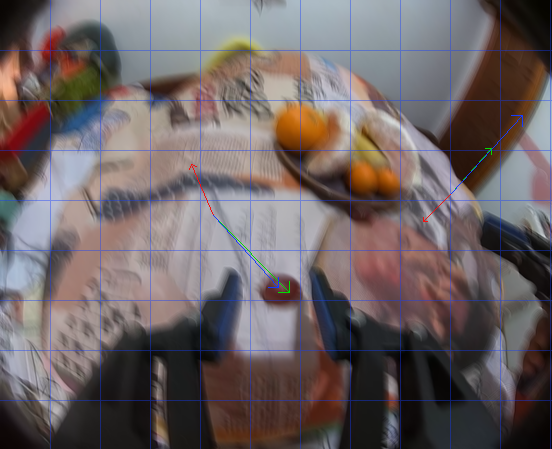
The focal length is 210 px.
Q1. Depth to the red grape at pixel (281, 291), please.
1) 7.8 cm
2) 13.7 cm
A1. 2) 13.7 cm

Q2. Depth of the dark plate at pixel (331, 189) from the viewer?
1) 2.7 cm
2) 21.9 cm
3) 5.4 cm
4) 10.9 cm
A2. 2) 21.9 cm

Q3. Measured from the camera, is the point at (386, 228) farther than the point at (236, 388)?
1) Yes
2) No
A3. 1) Yes

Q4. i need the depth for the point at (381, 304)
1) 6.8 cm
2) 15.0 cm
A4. 2) 15.0 cm

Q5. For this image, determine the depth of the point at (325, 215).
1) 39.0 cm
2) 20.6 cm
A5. 2) 20.6 cm

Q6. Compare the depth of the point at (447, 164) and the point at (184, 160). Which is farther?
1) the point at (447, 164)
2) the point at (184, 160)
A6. 1) the point at (447, 164)

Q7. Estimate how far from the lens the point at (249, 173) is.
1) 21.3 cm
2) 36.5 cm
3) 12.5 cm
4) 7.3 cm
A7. 1) 21.3 cm

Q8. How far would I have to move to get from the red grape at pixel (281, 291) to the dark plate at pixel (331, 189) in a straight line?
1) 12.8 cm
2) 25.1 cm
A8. 1) 12.8 cm

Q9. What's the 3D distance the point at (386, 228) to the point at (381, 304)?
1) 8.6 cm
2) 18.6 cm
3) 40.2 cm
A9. 1) 8.6 cm

